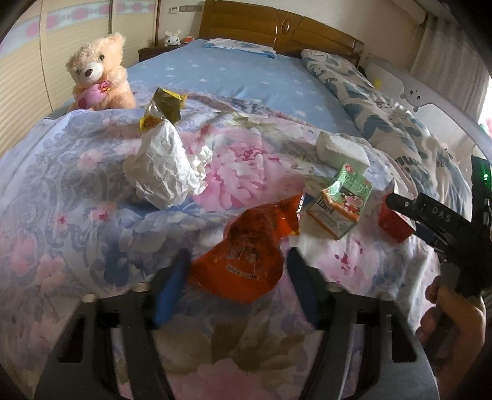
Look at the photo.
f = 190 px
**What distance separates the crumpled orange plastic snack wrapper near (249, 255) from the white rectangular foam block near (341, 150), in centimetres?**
I'd say 20.3cm.

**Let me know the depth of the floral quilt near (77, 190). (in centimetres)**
15.6cm, roughly.

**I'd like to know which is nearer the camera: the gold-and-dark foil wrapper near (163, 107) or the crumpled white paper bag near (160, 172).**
I'd say the crumpled white paper bag.

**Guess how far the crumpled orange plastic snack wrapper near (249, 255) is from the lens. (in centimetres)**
It's about 11.0cm away.

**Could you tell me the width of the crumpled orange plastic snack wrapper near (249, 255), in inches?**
Looks like 1.8in.

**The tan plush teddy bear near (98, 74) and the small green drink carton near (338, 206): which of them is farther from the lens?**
The tan plush teddy bear, it's more distant.

